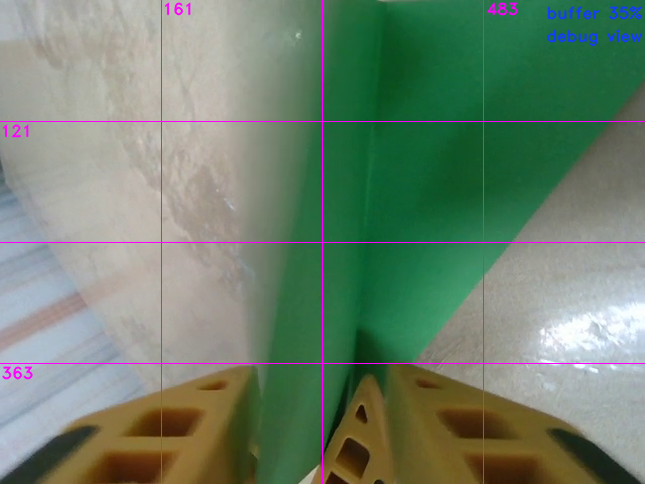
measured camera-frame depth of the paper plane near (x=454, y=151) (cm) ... 11.6
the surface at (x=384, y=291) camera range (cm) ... 15.1
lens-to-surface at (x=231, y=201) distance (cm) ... 21.9
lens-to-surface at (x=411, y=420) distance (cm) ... 7.1
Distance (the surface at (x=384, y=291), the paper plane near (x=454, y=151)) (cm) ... 6.0
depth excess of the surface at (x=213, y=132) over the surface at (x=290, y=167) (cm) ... 2.8
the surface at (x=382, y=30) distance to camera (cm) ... 11.6
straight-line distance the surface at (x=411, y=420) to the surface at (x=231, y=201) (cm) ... 17.1
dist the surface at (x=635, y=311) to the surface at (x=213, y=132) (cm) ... 18.5
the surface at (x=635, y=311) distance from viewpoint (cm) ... 10.6
